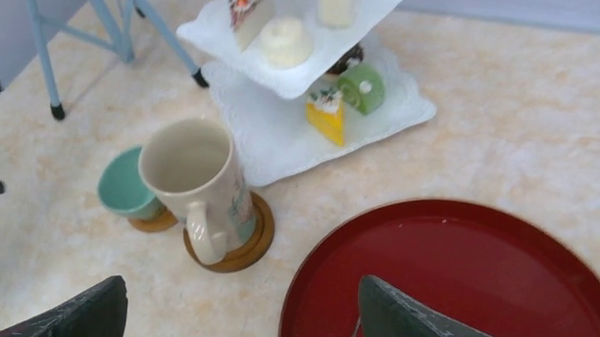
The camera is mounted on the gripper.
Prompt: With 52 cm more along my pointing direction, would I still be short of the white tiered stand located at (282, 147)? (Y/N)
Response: N

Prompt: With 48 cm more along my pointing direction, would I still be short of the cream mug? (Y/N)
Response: N

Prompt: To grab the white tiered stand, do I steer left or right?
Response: right

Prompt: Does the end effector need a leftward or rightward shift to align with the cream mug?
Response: Left, that's it.

